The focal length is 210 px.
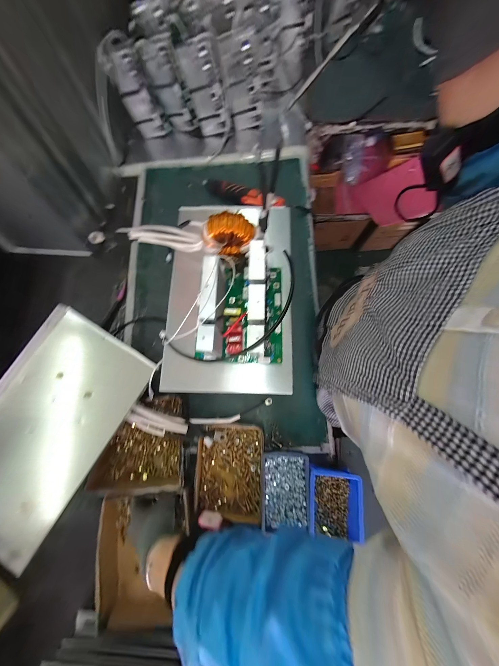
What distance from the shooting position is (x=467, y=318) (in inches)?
6.45

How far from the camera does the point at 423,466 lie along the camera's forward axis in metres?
0.15

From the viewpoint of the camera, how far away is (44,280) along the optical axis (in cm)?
66.0

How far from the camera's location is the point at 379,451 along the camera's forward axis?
19.2cm

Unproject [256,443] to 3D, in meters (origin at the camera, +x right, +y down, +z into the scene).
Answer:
(0.016, 0.241, 0.459)

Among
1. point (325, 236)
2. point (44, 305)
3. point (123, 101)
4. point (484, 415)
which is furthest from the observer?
point (325, 236)

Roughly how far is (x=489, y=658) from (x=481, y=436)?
0.10 meters

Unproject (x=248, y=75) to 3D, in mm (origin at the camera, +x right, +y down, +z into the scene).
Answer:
(-2, -663, 544)

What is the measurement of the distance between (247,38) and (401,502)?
873mm

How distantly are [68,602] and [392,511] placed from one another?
722mm

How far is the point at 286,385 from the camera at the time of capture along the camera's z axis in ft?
1.27

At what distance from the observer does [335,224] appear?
3.781 feet

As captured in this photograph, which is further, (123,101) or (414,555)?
(123,101)

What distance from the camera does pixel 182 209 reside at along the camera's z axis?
0.48 m

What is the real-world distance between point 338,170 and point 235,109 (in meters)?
0.66

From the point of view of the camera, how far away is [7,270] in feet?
1.98

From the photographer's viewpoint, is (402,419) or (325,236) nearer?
(402,419)

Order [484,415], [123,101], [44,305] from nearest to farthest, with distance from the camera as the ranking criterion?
[484,415], [123,101], [44,305]

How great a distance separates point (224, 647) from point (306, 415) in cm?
35.4

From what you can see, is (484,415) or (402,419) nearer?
(484,415)

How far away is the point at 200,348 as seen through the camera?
0.31 meters

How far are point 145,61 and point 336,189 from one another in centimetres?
96.7

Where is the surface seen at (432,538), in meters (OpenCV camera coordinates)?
(0.114, 0.128, 0.131)
